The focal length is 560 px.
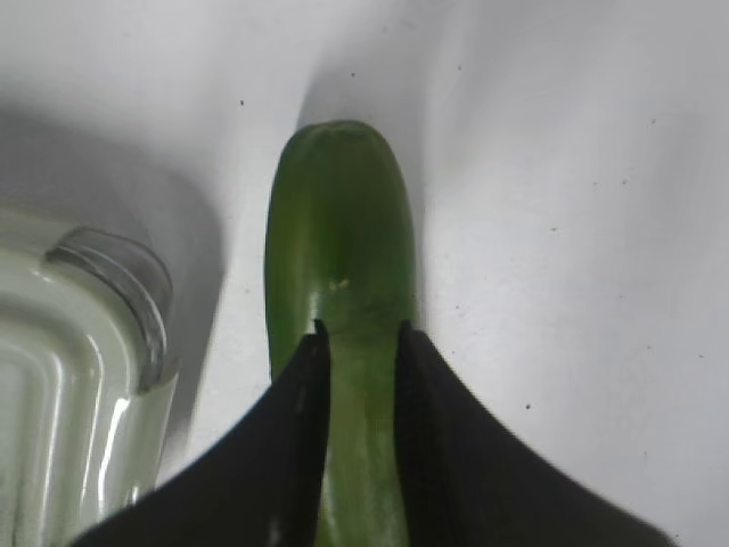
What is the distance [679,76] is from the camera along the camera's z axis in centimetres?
16.2

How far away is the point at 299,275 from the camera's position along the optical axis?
0.148 metres

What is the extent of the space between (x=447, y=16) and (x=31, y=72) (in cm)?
12.5

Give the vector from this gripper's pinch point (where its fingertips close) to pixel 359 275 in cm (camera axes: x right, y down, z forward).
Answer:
(-0.1, -1.9, 2.6)

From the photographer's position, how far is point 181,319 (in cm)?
19.8

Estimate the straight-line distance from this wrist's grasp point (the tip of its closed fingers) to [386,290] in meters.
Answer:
0.035

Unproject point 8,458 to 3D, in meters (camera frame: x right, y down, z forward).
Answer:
(-0.092, 0.053, 0.145)

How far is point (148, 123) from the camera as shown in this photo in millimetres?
174

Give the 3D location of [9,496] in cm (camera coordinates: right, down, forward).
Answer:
(-9.5, 6.5, 14.9)

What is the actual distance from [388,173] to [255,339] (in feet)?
0.266

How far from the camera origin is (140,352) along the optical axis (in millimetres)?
142

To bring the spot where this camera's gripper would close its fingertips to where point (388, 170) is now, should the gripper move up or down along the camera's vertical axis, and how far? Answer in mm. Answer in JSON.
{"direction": "up", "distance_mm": 49}

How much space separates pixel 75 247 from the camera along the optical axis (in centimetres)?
14.0

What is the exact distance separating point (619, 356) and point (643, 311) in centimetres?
1.8

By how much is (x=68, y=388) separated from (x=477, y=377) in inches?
5.09

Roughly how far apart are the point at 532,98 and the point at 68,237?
0.133 metres

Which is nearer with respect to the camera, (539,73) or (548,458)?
(539,73)

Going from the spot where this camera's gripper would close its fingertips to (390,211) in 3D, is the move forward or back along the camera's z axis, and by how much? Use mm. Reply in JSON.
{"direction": "forward", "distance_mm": 34}

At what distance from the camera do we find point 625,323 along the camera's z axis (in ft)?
0.624

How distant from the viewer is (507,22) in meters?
0.159

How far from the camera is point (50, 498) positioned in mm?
149

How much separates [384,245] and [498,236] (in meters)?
0.048

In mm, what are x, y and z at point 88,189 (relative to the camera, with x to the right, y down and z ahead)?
(-90, -20, 183)

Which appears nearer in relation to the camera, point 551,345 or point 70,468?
point 70,468
